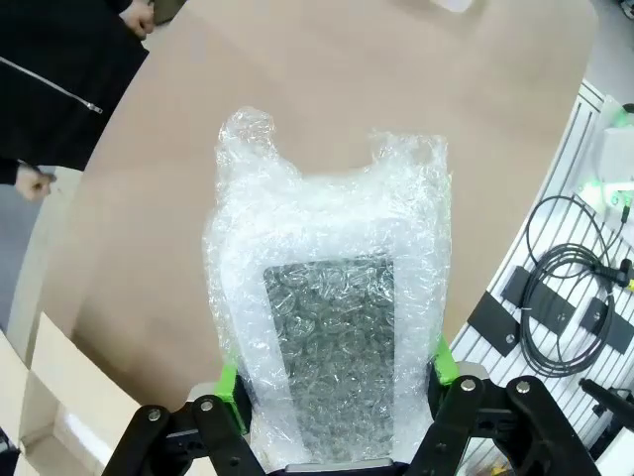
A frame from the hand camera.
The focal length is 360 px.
Camera-to-surface at 26,325 range? Answer in a sentence.
It's roughly 1434 mm from the lens.
What distance is there between the surface at 345,443 and the surface at 25,303? Tell me briefly.
Just about 2087 mm.
What is the depth value of the surface at 168,301? Tell me briefly.
469 mm.
